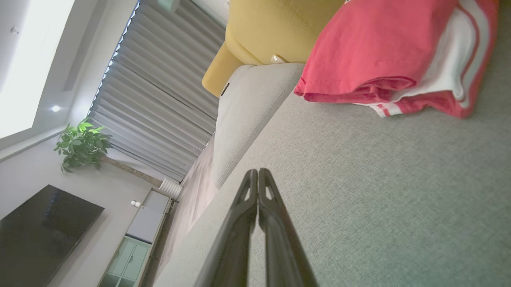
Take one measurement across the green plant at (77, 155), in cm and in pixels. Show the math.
True size ≈ 72.2 cm
Opposite edges: (69, 172), (92, 128)
Size in pixels = sqrt((92 - 69)^2 + (172 - 128)^2) = 50 px
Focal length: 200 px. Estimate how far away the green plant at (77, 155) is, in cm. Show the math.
Distance from the camera = focal length * true size / size in pixels = 200 * 72.2 / 50 = 288.8 cm
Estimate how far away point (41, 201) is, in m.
2.10
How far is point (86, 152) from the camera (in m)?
2.92
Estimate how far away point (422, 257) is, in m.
0.12
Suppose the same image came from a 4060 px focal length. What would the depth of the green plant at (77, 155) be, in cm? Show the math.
Distance from the camera = focal length * true size / size in pixels = 4060 * 72.2 / 50 = 5862.6 cm
